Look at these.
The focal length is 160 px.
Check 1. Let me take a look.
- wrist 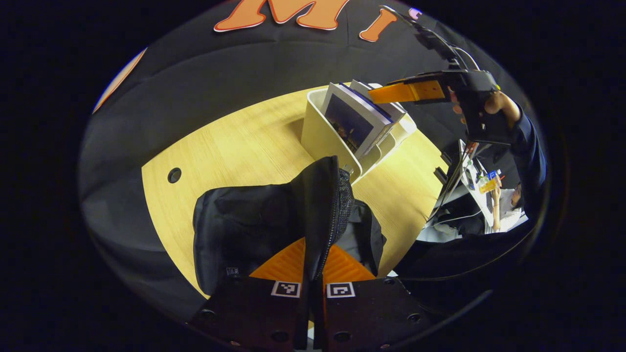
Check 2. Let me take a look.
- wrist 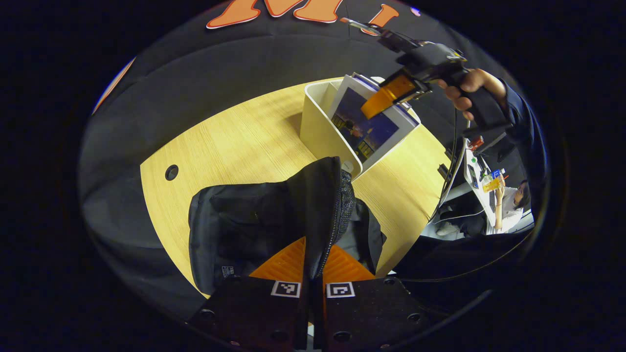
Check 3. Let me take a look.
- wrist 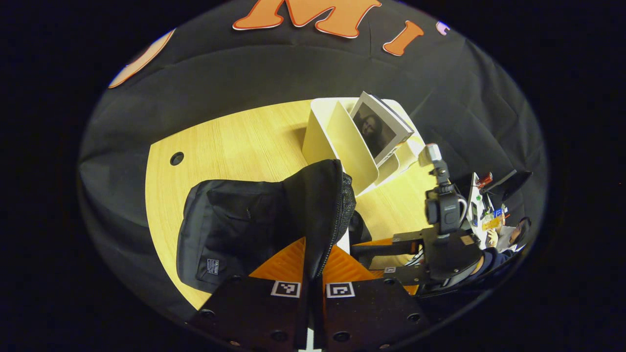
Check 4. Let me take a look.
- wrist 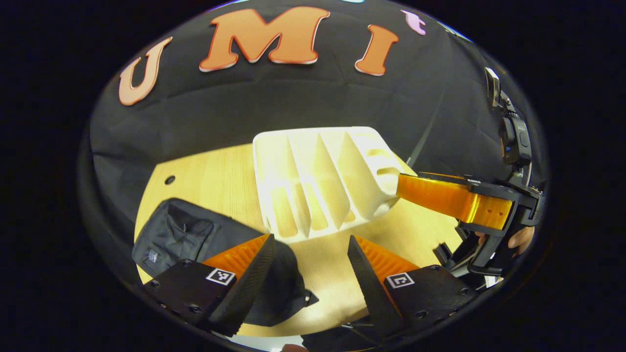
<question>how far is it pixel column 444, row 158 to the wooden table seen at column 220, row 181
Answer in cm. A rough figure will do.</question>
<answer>~123cm</answer>
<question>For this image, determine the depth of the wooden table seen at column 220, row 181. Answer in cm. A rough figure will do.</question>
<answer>~50cm</answer>
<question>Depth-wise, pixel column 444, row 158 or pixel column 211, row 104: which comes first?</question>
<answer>pixel column 211, row 104</answer>
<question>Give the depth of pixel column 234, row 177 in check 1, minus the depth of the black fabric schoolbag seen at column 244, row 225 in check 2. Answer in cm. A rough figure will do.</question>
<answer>11cm</answer>
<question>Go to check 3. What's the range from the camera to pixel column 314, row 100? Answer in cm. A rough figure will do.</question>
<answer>~34cm</answer>
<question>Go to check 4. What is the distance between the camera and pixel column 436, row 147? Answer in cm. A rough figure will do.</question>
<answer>~75cm</answer>
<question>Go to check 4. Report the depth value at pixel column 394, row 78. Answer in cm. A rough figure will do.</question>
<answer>~49cm</answer>
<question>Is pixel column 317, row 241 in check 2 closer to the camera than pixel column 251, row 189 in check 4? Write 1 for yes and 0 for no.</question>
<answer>1</answer>
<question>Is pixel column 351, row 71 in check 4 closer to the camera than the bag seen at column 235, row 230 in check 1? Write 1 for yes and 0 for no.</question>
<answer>0</answer>
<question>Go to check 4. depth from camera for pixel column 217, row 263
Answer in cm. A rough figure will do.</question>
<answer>~8cm</answer>
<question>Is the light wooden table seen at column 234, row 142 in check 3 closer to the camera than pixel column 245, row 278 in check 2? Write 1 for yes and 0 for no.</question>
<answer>0</answer>
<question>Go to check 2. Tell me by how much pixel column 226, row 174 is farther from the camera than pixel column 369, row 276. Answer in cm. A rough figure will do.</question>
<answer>~31cm</answer>
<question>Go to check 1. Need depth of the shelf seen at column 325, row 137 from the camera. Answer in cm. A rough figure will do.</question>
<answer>~36cm</answer>
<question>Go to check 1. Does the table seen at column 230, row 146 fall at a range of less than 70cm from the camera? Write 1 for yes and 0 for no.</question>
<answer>1</answer>
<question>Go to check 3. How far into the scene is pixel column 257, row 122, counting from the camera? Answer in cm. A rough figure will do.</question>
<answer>~52cm</answer>
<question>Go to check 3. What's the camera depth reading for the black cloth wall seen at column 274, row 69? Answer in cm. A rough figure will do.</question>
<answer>~38cm</answer>
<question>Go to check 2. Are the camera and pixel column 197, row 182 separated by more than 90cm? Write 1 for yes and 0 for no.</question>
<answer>0</answer>
